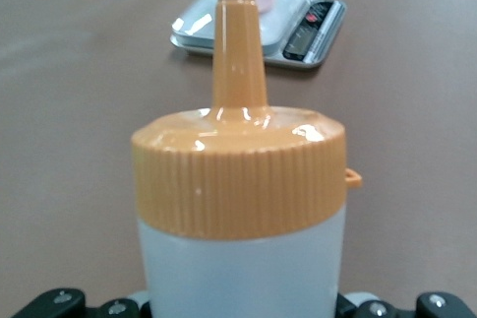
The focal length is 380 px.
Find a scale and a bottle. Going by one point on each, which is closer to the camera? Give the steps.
Scale: at (300, 27), depth ≈ 48.3 cm
Bottle: at (243, 180), depth ≈ 8.4 cm
Depths: 8.4 < 48.3
Answer: bottle
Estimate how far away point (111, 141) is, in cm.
40.6
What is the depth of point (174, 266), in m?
0.089
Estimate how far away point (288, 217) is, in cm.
8.9
